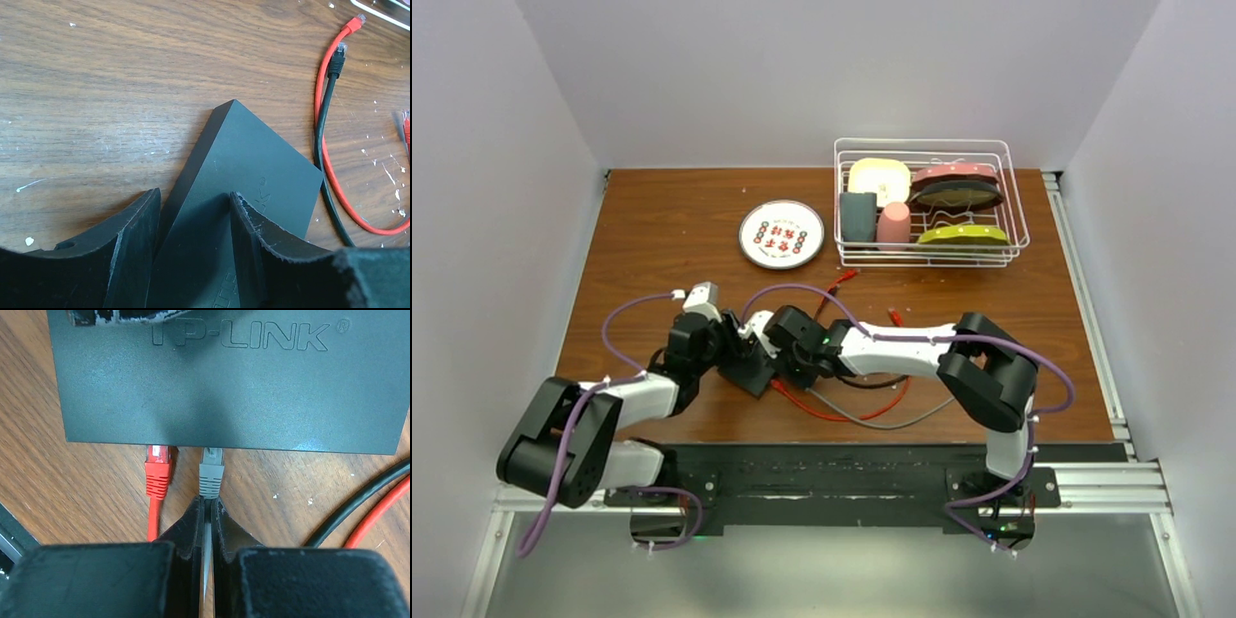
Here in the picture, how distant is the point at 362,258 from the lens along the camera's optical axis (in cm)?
3.2

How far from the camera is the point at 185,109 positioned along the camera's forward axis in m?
0.169

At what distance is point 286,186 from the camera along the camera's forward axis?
6.62 inches

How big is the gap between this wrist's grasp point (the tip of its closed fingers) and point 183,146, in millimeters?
37

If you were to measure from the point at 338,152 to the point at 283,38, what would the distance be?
123 mm

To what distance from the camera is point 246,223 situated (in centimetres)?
9.5

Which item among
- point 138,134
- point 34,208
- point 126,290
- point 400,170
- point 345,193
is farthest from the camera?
point 400,170

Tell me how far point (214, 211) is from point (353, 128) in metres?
0.207

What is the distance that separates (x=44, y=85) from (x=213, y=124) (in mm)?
95

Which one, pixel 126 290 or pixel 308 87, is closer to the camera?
pixel 126 290

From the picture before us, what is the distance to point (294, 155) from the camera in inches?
6.82

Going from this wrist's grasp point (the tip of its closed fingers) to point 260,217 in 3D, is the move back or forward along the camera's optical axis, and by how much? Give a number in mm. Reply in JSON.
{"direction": "back", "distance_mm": 47}

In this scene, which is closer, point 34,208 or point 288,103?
point 34,208

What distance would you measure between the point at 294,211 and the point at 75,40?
173 millimetres

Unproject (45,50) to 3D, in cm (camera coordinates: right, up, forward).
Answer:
(-8.7, 5.6, 13.1)

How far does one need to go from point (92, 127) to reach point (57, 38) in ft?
0.167

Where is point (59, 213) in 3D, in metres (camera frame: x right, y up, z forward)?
(-0.078, -0.030, 0.128)

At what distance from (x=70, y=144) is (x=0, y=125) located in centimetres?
3.1

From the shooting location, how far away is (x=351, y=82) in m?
0.272

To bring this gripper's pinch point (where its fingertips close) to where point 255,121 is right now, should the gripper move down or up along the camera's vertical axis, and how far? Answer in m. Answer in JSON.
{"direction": "up", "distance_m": 0.046}

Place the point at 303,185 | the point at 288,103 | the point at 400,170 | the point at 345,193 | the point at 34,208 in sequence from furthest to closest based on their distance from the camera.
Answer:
the point at 400,170 → the point at 345,193 → the point at 288,103 → the point at 303,185 → the point at 34,208

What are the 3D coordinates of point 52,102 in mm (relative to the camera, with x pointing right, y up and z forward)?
(-83, 28, 131)

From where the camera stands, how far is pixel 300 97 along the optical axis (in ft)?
0.749

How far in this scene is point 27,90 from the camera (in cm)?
12.6

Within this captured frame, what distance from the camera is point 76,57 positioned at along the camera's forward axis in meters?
0.139

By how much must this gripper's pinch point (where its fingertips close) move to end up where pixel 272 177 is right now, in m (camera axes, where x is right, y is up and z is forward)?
(0.049, 0.011, 0.014)

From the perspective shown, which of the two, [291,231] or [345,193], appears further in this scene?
[345,193]
